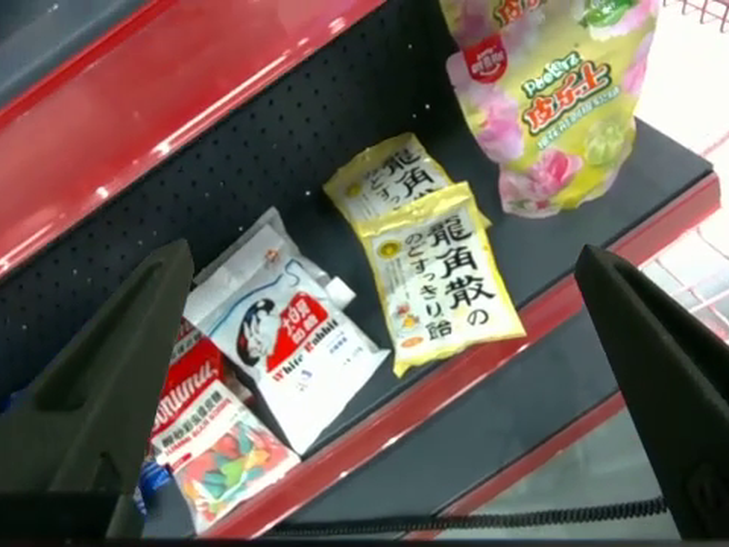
[request] If a robot used the yellow packet located at (450,312)'s position as its estimate of where the white packet located at (261,309) is, which way would that estimate be off in the image, left or right?
[reply] right
[request] If you reflected this image in a mirror held along its side edge, would the reflection show the yellow packet located at (450,312) to the right or left of the white packet located at (261,309)?
[reply] left
